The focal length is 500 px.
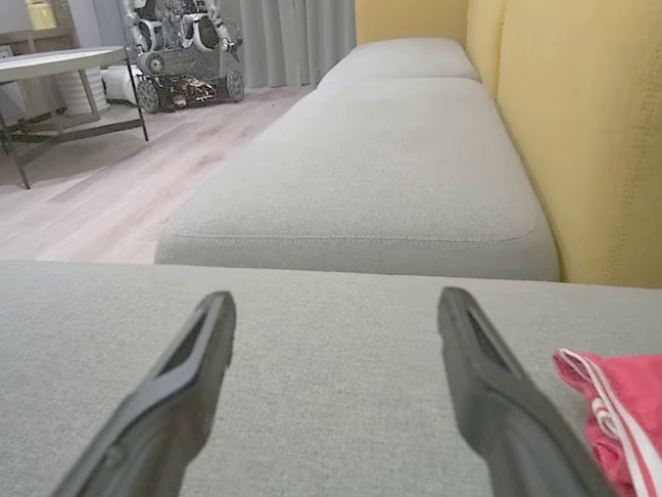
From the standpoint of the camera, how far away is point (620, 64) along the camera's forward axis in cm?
52.5

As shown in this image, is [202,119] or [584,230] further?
[202,119]

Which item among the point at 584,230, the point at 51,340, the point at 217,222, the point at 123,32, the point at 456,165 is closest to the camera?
the point at 51,340

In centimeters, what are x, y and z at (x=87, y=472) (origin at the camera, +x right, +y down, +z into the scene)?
(-3.3, 3.0, 6.6)

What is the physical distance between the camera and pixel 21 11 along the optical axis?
3.222 meters

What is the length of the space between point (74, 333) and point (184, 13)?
3505 millimetres

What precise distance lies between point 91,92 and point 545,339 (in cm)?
358.3

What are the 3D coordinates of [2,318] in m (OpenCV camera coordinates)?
(-0.307, 0.066, 0.463)

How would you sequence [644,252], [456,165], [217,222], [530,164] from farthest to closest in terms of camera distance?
[530,164], [456,165], [217,222], [644,252]

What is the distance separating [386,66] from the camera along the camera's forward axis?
191.3 centimetres

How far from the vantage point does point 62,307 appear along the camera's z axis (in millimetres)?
470

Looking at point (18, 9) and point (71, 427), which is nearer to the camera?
point (71, 427)

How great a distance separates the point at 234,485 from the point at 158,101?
3.437 meters

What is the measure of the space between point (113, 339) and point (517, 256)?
477 mm

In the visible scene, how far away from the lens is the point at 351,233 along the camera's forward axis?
2.181ft

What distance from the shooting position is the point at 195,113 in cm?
323.8

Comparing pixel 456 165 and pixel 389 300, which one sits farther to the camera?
pixel 456 165

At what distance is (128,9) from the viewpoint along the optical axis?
3.533m

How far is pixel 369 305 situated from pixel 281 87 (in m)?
3.731

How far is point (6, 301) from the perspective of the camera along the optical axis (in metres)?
0.496

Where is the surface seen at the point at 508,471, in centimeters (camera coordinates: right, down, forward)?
(2.7, 3.4, 7.4)

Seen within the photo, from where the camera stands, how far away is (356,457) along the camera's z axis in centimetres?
28.3

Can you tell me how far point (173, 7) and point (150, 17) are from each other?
0.742 ft
